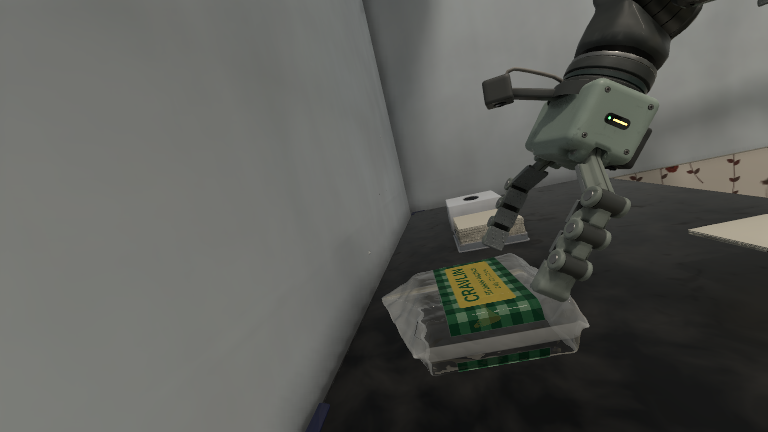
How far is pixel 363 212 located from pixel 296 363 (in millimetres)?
285

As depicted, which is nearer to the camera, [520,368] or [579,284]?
[520,368]

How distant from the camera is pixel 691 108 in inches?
32.41

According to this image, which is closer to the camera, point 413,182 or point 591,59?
point 591,59

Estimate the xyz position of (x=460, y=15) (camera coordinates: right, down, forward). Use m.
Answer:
(0.237, -0.622, 0.885)

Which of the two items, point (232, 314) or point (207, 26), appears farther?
point (207, 26)

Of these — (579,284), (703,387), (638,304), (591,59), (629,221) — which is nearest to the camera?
(703,387)

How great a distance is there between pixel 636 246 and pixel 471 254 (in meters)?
0.214

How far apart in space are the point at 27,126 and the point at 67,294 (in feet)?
0.206

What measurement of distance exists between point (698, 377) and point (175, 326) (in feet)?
1.012

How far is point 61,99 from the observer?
0.377 ft

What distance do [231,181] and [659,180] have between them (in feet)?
3.832

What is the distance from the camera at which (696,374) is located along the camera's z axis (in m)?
0.183

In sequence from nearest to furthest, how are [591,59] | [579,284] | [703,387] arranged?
[703,387] → [591,59] → [579,284]

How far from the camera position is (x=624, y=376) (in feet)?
0.635

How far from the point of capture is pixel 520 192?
1.053 feet

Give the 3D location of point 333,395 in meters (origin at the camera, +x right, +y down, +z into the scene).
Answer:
(-0.043, 0.151, 0.240)

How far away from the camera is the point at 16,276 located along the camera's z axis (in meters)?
0.094

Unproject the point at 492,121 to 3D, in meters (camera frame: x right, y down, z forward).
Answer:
(0.353, -0.308, 0.928)

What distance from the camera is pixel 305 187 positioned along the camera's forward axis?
30.0cm

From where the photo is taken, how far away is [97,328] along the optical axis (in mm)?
112

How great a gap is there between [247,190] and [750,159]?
131.5cm

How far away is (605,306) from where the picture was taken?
0.884 feet
